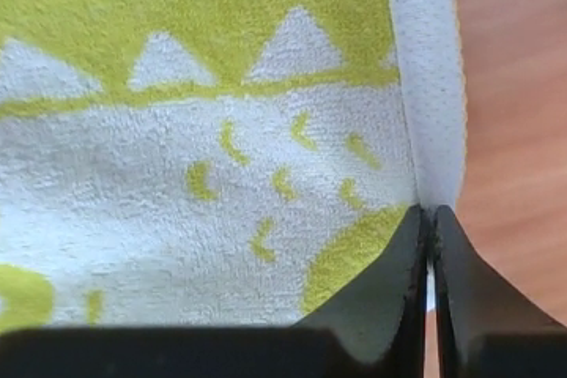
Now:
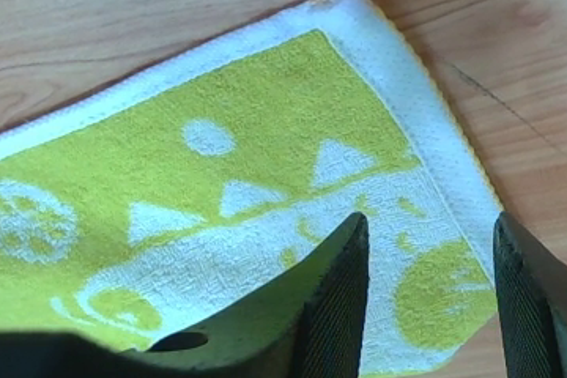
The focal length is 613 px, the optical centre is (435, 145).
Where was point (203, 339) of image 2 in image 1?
on the gripper
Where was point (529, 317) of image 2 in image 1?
on the gripper
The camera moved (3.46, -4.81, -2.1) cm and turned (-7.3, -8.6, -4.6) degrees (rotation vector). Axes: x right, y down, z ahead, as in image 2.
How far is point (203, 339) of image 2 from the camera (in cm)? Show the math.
In image 1: it moves with the camera, so can't triangulate
Depth by eye ≈ 7.5 cm
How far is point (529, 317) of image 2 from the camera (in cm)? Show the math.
In image 1: it moves with the camera, so can't triangulate
Depth by eye ≈ 9.4 cm
